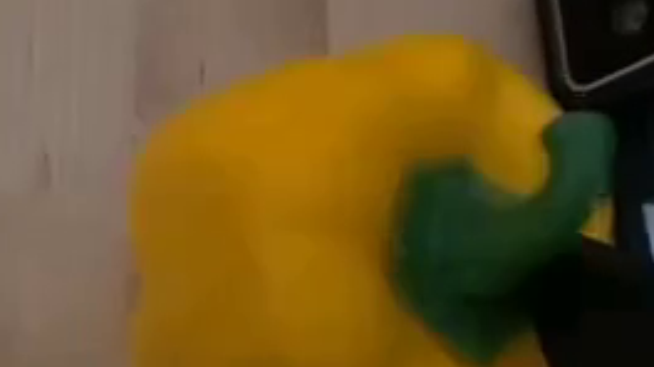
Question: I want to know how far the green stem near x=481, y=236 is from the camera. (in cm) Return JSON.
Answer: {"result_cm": 10.6}

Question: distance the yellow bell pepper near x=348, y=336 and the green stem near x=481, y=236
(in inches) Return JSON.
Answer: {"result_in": 0.8}

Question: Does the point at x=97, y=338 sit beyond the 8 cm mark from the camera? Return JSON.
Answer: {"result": true}

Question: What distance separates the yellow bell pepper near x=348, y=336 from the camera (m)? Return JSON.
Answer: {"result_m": 0.100}

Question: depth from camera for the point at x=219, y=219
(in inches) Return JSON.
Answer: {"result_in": 4.1}

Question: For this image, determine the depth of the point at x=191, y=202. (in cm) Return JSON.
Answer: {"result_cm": 10.8}

